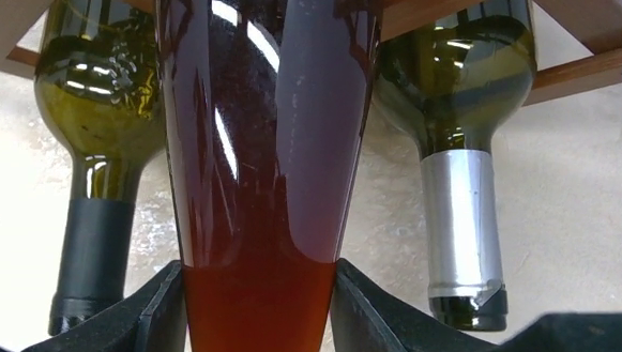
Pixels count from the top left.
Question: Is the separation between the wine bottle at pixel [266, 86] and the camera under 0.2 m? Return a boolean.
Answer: true

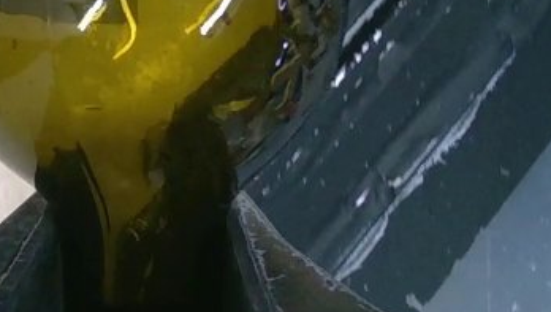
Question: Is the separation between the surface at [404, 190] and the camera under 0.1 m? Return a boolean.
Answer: false

